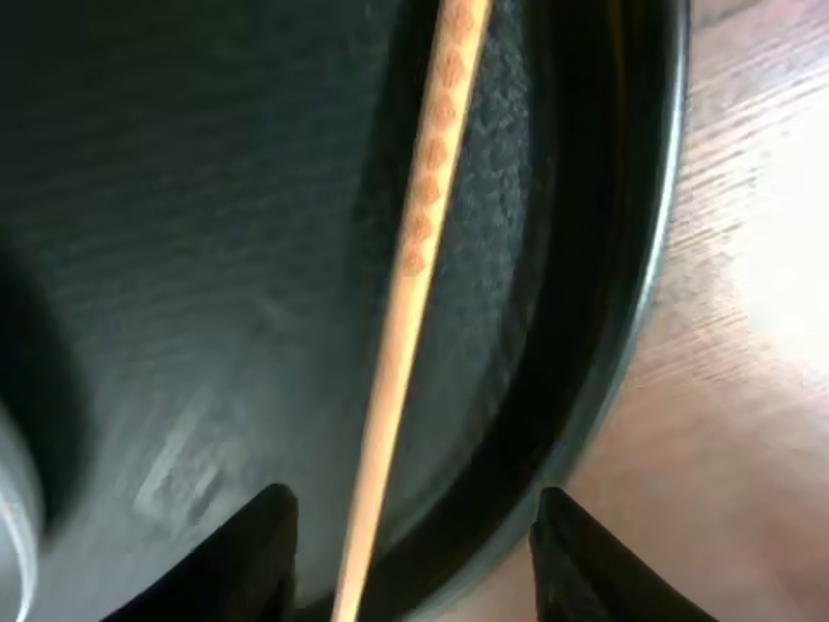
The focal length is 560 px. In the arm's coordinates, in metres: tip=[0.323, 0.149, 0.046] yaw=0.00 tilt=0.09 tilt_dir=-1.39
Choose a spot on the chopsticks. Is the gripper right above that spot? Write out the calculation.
Chopsticks: at (415, 260)
Where the gripper would land: (408, 350)
Offset right in the image ≈ 0.001 m
Offset up in the image ≈ 0.024 m
Image right, in the arm's axes = (cos(yaw), sin(yaw)) = (cos(0.00), sin(0.00)) = (1.000, 0.000)
Image up, in the arm's axes = (-sin(yaw), cos(yaw)) = (0.000, 1.000)
Move = offset right × image right + offset up × image up = 0.001 × (1.000, 0.000) + 0.024 × (0.000, 1.000) = (0.001, 0.024) m
Target = tip + move = (0.323, 0.149) + (0.001, 0.024) = (0.324, 0.173) m
Distance to move = √(0.001² + 0.024²) = 0.024 m
Lined up (within 0.02 m)? 0.024 ≥ 0.02, so no
